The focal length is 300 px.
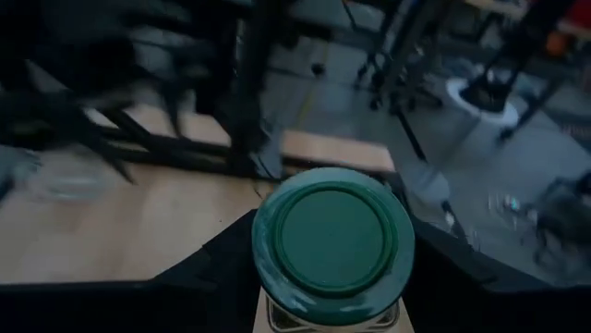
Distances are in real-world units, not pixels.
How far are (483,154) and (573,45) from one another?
1.044 metres

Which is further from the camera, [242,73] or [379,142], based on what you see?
[379,142]

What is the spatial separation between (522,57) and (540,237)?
118.6cm

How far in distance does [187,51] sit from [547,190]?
2886 mm

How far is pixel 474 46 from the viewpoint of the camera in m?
2.160

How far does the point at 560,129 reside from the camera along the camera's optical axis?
3213mm

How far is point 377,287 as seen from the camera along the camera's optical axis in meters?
0.073

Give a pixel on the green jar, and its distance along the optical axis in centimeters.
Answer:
(333, 242), 7.7 centimeters

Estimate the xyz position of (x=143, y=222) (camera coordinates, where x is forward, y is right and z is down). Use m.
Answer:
(0.508, -0.264, 0.092)

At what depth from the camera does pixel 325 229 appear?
79 millimetres

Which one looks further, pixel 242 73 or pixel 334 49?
pixel 334 49

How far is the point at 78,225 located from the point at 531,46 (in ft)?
5.815

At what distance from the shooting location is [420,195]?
6.187 ft

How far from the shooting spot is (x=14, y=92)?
0.229 meters

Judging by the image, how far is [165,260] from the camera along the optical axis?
1.553 feet

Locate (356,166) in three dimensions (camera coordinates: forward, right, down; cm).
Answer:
(72.9, 14.0, -0.3)

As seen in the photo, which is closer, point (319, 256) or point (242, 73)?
point (319, 256)

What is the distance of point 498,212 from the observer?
78.04 inches
